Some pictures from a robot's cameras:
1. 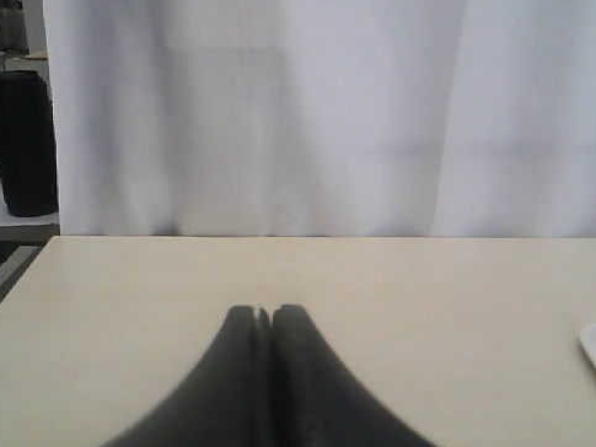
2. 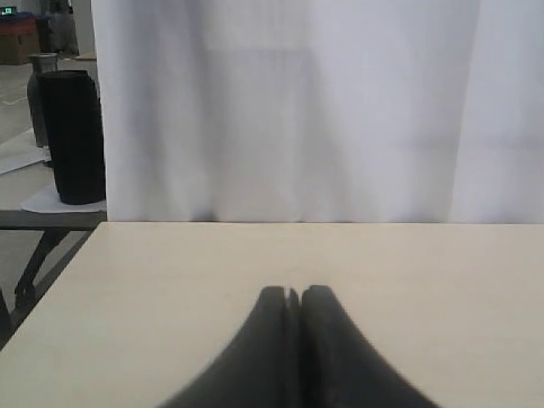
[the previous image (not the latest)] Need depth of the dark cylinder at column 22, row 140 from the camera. I'd estimate 71.2 centimeters.
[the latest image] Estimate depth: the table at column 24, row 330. Roughly 51.3 centimeters from the viewpoint.
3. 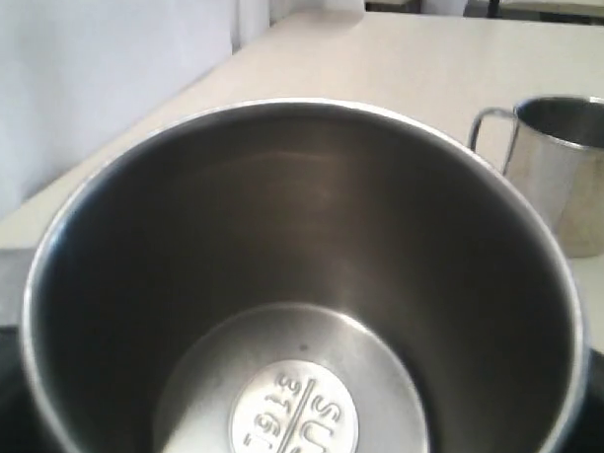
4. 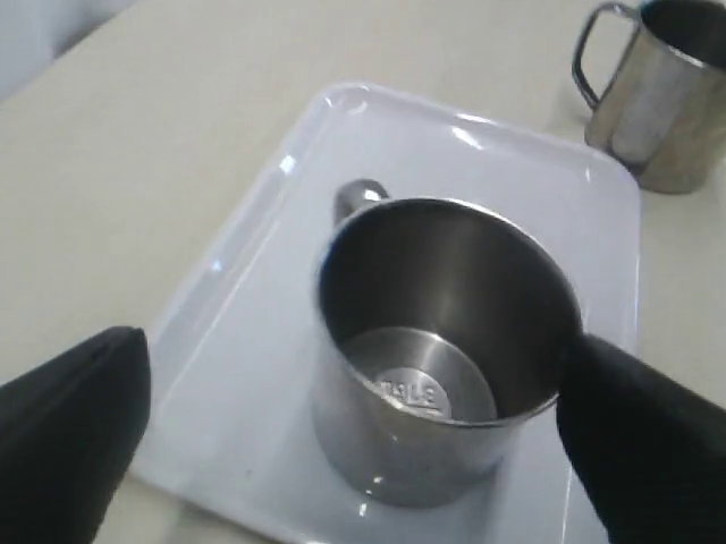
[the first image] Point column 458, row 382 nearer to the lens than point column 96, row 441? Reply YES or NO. NO.
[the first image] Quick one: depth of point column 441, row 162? I'd estimate 68.1 centimeters.
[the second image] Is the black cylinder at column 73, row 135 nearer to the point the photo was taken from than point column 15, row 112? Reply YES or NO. YES.
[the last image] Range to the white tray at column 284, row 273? Maybe 27.3 centimeters.
